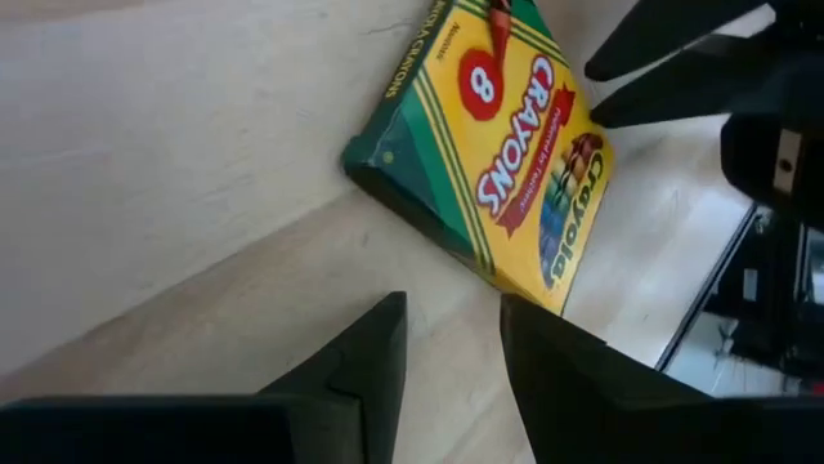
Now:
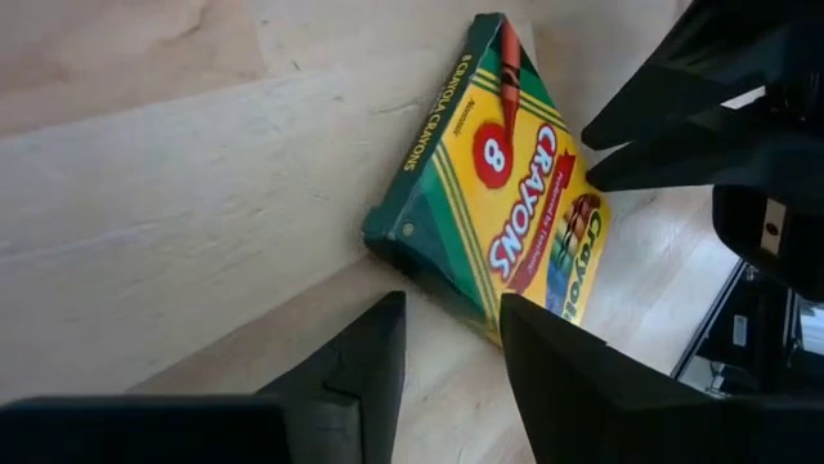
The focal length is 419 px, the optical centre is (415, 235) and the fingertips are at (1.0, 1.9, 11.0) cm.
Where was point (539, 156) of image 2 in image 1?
[534, 89]
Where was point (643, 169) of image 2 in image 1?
[650, 101]
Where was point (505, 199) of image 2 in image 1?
[495, 132]
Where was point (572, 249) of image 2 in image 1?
[570, 190]
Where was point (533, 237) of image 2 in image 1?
[526, 175]
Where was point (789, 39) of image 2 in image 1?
out of view
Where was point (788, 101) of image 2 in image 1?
[803, 22]
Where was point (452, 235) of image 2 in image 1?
[436, 166]
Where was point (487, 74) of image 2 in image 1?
out of view
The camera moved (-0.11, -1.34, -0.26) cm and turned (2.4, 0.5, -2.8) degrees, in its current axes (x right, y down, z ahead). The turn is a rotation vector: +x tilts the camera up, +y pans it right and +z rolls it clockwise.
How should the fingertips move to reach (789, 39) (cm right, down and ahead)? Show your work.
Same point in image 1: out of view, so can't triangulate
Estimated depth ≈ 11.8 cm
Right of the camera ≈ 10.7 cm
Down from the camera ≈ -5.6 cm
From the fingertips = (right, down, depth) - fingertips = (10.7, -5.6, 11.8) - (1.0, 1.9, 11.0) = (9.7, -7.5, 0.8) cm
Between the fingers? no
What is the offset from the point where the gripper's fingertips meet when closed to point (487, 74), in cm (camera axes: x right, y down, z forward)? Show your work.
Same point in image 1: out of view, so can't triangulate
Estimated depth ≈ 10.7 cm
Right of the camera = (x - centre x) * depth / focal length = (487 - 415) * 10.7 / 419 = 1.8 cm
Down from the camera = (y - centre y) * depth / focal length = (74 - 235) * 10.7 / 419 = -4.1 cm
From the fingertips = (right, down, depth) - fingertips = (1.8, -4.1, 10.7) - (1.0, 1.9, 11.0) = (0.8, -6.0, -0.3) cm
Between the fingers? no
